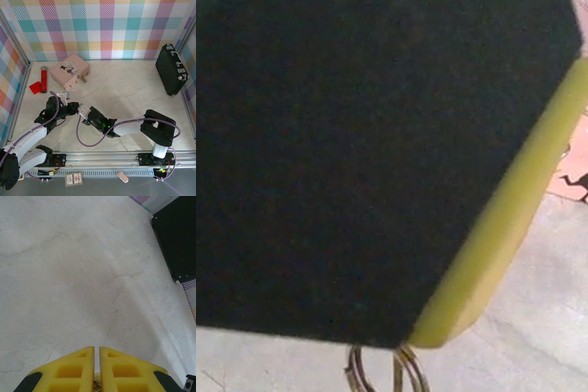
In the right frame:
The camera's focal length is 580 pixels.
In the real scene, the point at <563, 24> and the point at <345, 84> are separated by 25 mm, point to point.
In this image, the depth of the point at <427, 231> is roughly 51 mm.
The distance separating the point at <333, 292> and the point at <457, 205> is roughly 14 mm.
